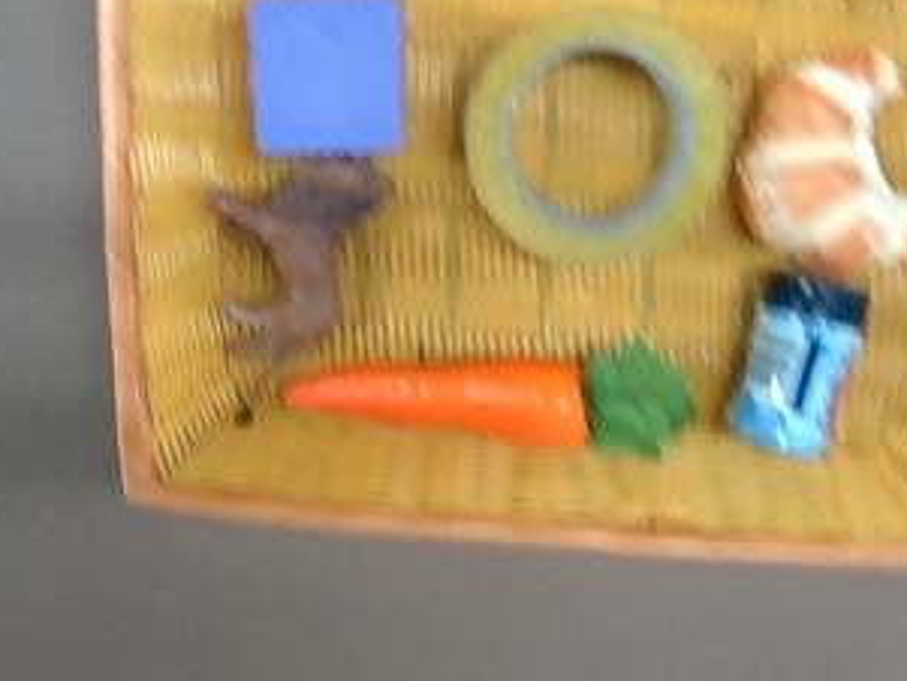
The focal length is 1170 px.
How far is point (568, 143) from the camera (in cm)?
53.3
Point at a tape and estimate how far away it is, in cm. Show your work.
Location: (688, 182)
Edge pixels: (465, 135), (730, 135)
Apparent size = 730 - 465 = 265 px
Physical size ~ 11.8 cm
Depth = focal length * physical size / apparent size = 1170 * 11.8 / 265 = 52.1 cm
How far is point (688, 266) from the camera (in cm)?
54.5
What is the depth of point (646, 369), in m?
0.525
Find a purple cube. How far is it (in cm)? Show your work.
Location: (326, 49)
Edge pixels: (251, 73), (402, 73)
Apparent size = 402 - 251 = 151 px
Physical size ~ 6.1 cm
Depth = focal length * physical size / apparent size = 1170 * 6.1 / 151 = 47.3 cm
